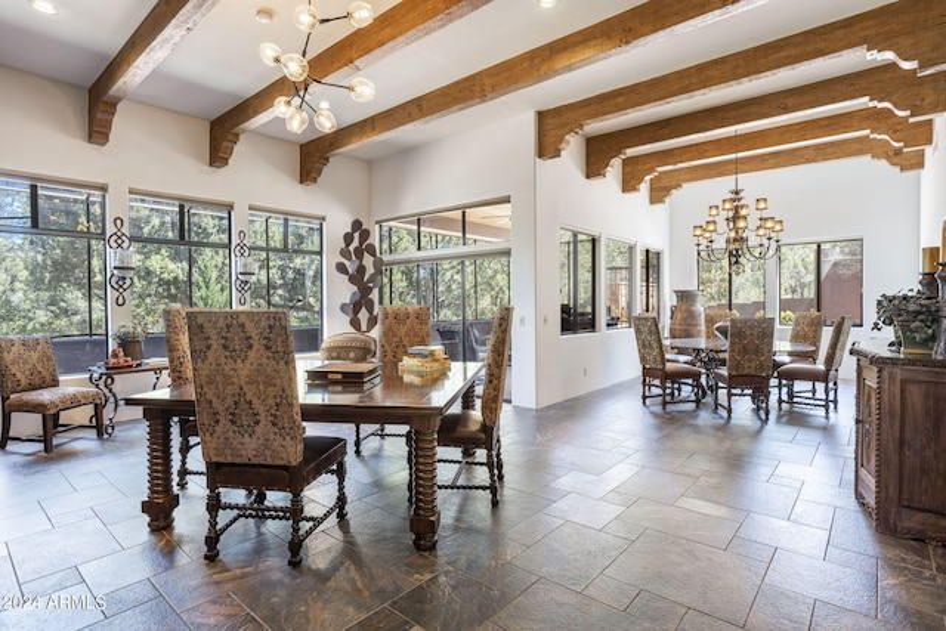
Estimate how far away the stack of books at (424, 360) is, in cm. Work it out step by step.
Endpoints: (398, 364), (450, 360)
Actual size ≈ 35.6 cm
Size in the image = sqrt((450 - 398)^2 + (364 - 360)^2) = 52 px
Focal length ≈ 490 px
Distance = focal length * actual size / size in the image = 490 * 35.6 / 52 = 335.5 cm
